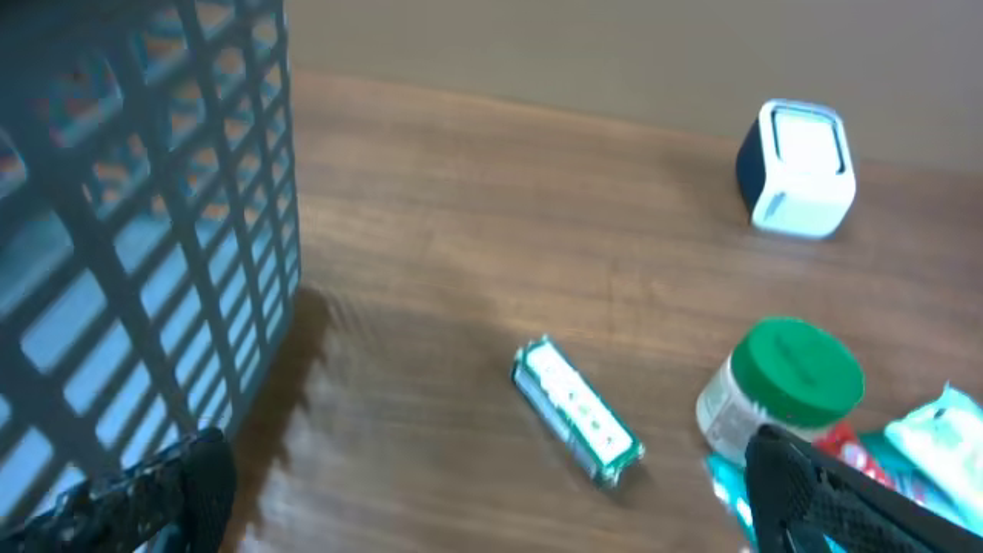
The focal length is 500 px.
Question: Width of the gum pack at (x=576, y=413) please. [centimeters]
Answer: ~3.9 centimeters

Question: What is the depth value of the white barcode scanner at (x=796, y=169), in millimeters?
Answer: ~485 millimeters

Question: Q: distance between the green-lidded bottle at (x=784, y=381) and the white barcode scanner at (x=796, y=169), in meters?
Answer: ~0.299 meters

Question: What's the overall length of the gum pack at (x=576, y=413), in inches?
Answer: ~3.9 inches

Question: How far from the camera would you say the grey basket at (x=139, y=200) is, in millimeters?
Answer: ~152 millimeters

